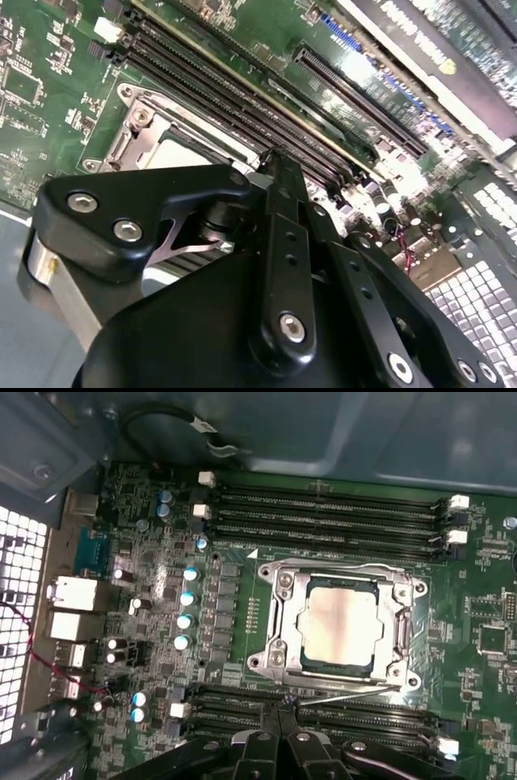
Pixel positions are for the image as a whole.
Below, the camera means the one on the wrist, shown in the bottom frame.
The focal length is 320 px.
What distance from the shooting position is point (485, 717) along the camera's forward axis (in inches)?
7.33

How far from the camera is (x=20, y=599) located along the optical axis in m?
0.157

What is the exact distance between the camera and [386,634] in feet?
0.611

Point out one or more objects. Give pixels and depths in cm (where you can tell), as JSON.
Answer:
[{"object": "thin lever wire", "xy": [347, 696]}, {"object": "motherboard", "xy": [242, 619], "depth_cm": 19.8}, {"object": "cpu", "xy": [339, 625], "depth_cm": 18.7}]

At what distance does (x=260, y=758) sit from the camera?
0.321 ft

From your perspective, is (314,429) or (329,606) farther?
(329,606)

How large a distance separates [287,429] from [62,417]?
10.2cm

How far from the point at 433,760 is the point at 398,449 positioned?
0.168 meters

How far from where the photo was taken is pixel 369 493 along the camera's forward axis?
0.201 metres

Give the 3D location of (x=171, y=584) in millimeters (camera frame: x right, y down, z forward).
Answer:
(-54, -4, 202)

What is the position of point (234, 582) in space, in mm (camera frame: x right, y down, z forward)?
(-14, -4, 193)

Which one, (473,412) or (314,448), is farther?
(314,448)

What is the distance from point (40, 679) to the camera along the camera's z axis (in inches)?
6.89

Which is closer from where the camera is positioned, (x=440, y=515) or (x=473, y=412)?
(x=473, y=412)

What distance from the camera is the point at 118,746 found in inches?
7.67

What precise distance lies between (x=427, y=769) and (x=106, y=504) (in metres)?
0.205

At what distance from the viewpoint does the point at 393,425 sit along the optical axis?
0.481ft

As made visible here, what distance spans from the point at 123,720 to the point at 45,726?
4.1 cm
